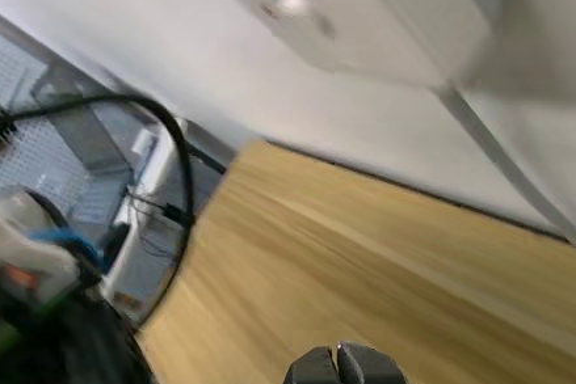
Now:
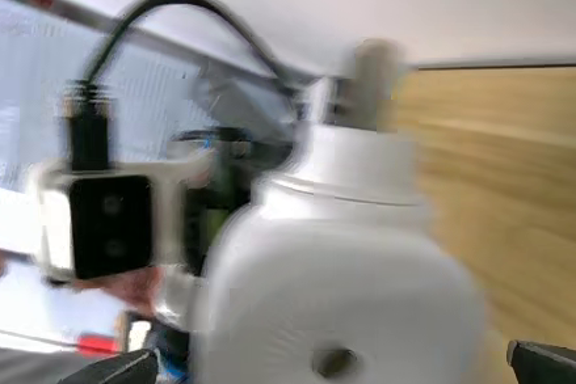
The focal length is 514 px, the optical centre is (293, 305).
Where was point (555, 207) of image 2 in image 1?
[367, 310]
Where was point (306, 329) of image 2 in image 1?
moved
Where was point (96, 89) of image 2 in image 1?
moved
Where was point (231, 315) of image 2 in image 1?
moved
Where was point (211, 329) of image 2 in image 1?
moved
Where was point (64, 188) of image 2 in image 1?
moved
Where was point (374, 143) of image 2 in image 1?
moved
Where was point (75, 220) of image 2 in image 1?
out of view
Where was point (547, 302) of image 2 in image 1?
out of view
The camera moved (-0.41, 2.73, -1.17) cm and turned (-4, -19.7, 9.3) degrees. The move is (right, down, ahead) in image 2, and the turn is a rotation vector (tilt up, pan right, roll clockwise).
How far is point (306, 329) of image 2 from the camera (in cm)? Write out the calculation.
Match in image 1: it moved, so can't triangulate
Depth ≈ 10.0 cm
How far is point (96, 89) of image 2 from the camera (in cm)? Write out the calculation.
Match in image 1: it moved, so can't triangulate
Depth ≈ 19.3 cm
